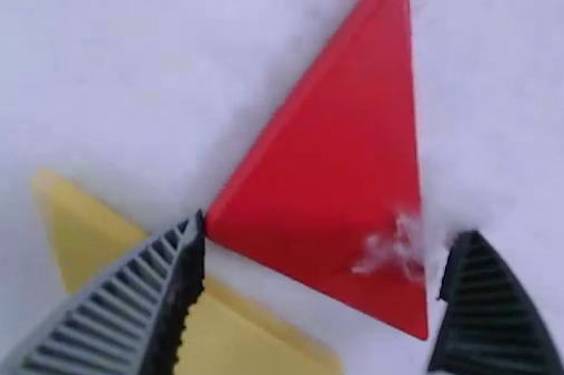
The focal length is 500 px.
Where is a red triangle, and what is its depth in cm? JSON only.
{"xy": [343, 164], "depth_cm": 10.6}
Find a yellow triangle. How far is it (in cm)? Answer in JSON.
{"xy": [232, 343], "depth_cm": 13.4}
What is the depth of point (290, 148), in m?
0.10
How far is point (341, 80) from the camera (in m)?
0.10
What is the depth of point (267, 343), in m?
0.13
